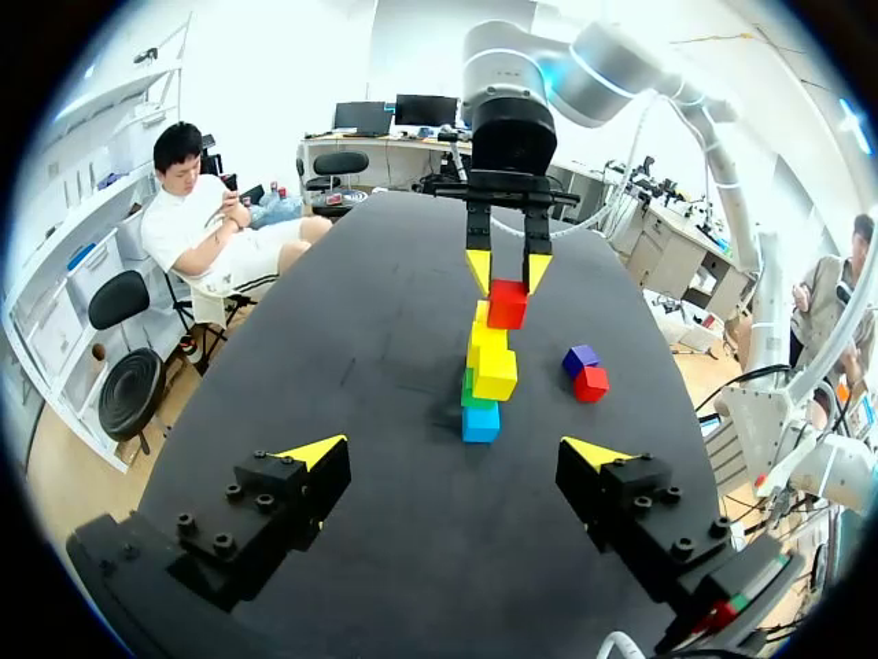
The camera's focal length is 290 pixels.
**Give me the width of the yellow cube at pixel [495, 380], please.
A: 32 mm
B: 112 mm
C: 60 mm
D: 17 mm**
A

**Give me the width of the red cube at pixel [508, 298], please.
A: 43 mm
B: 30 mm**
B

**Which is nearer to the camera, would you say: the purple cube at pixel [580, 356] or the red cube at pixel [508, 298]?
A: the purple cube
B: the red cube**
B

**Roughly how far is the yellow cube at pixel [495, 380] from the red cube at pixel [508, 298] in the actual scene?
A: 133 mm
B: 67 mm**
B

